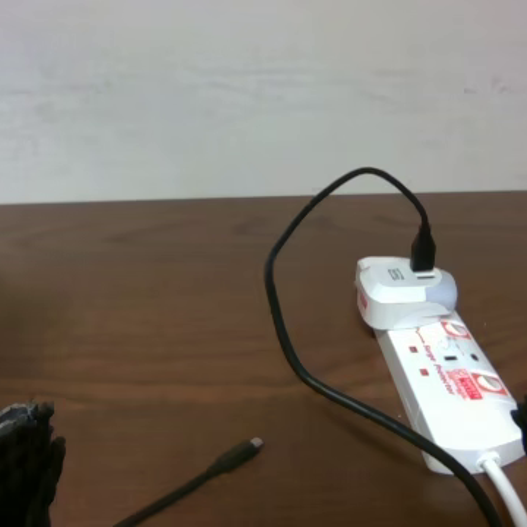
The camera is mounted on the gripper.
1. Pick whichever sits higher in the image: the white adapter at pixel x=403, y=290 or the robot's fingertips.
In the image, the white adapter at pixel x=403, y=290 appears higher than the robot's fingertips.
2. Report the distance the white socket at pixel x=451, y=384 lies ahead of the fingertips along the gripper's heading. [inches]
Along the tool axis, the white socket at pixel x=451, y=384 sits beyond the tool tip by 7 in.
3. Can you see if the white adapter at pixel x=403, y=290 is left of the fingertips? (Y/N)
N
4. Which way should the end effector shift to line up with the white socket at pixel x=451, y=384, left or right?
To line up with the white socket at pixel x=451, y=384, the gripper must shift right.
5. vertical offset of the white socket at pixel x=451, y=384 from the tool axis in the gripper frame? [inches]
The up/down move of the end effector in its own frame that lines it up with the white socket at pixel x=451, y=384 is 5 in down.
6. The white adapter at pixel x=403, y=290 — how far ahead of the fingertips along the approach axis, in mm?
Looking down the gripper's axis, the fingertips are behind the white adapter at pixel x=403, y=290 by 235 mm.
